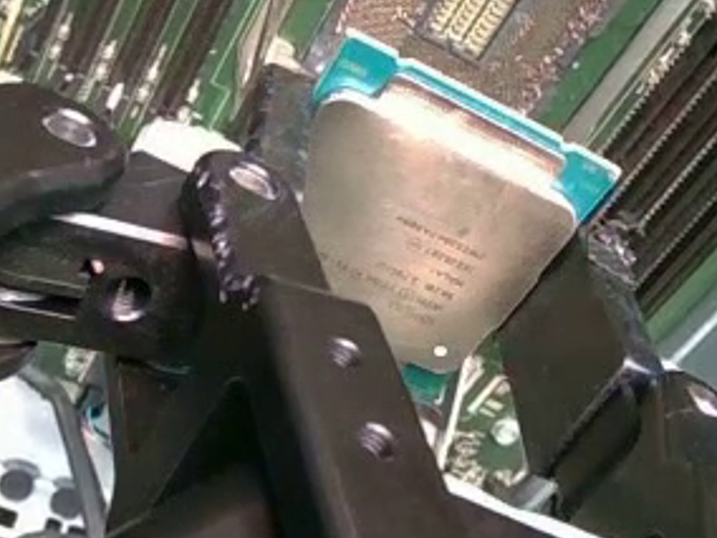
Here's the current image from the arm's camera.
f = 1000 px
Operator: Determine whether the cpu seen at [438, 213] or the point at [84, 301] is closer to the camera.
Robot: point at [84, 301]
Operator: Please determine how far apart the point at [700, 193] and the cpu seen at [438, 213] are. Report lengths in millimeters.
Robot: 107
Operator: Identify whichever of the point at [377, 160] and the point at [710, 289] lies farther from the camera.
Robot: point at [710, 289]
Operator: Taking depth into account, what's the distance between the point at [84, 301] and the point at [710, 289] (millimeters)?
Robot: 181
